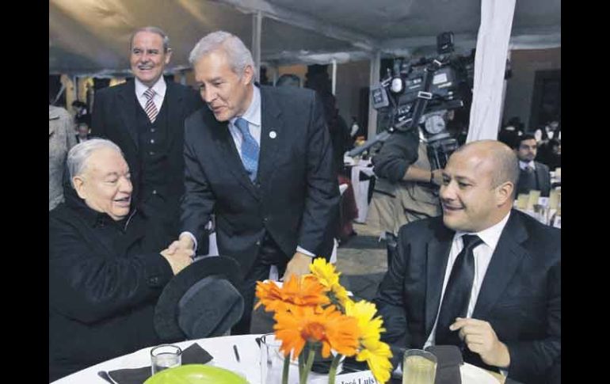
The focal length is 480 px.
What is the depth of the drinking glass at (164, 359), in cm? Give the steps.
Edges: (150, 359), (181, 359)
True span: about 6.8 cm
Apparent span = 181 - 150 = 31 px
Depth = focal length * true span / apparent span = 480 * 6.8 / 31 = 105.3 cm
